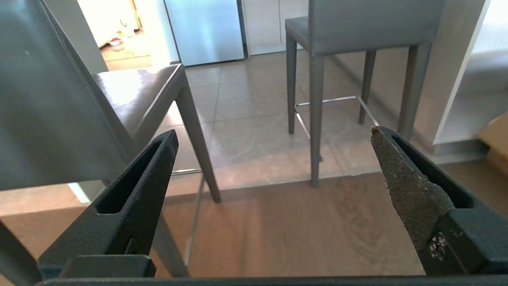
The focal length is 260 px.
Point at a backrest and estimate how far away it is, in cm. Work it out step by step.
Pixel: (353, 25)
Edges: (308, 27), (437, 27)
Size in pixels = 437 - 308 = 129 px
True size: about 36.4 cm
Depth = focal length * true size / size in pixels = 260 * 36.4 / 129 = 73.4 cm
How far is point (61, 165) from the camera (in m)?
0.373
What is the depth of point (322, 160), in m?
1.173
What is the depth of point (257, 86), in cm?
191.1
